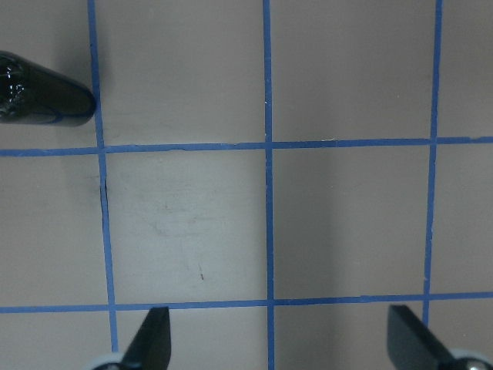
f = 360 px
TCP correction for the bottle @ (x=38, y=95):
Left: 23 cm / up: 13 cm
depth to the bottle @ (x=38, y=95):
37 cm
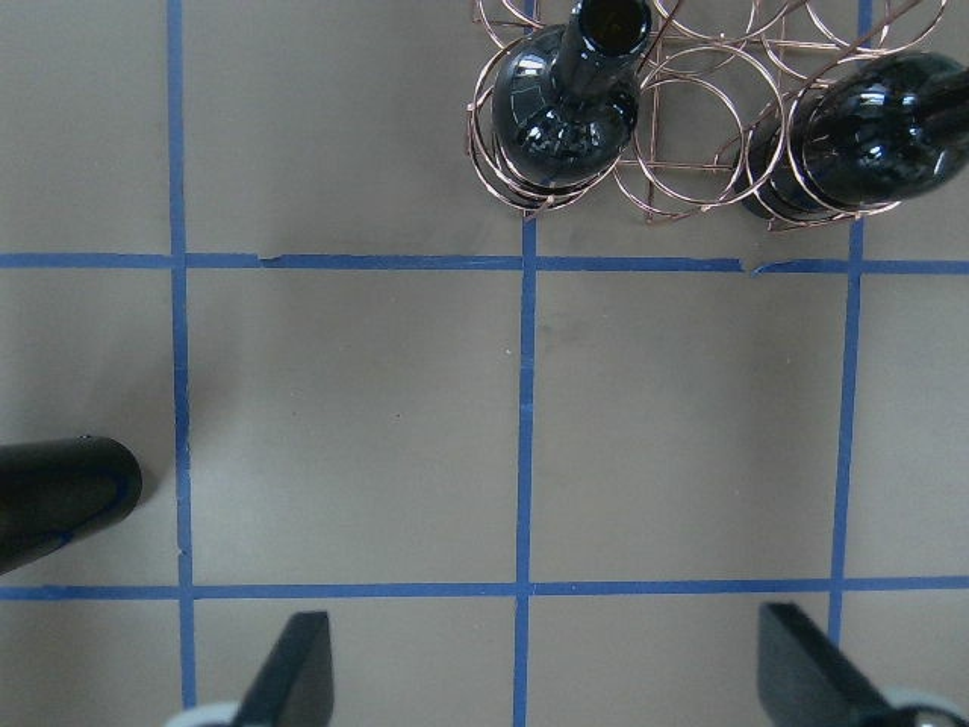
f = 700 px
TCP correction for the bottle @ (x=567, y=87):
Right: 2 cm / up: 16 cm
depth to the bottle @ (x=567, y=87):
29 cm
